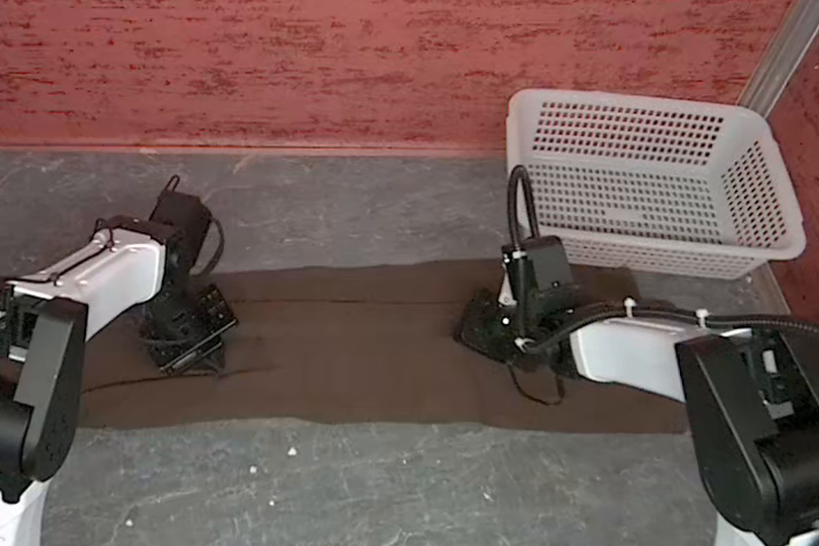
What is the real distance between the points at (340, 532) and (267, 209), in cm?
46.8
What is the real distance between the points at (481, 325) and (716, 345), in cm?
39.1
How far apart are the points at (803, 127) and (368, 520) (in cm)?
78.0
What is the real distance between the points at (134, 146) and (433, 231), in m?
0.469
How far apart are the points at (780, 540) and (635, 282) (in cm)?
59.0
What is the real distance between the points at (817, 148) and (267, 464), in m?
0.815
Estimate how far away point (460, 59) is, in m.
1.135
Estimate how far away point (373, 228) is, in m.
1.153
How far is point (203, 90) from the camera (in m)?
1.185
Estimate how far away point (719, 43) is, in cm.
112.7
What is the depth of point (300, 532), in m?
0.883
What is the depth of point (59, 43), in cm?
112.1
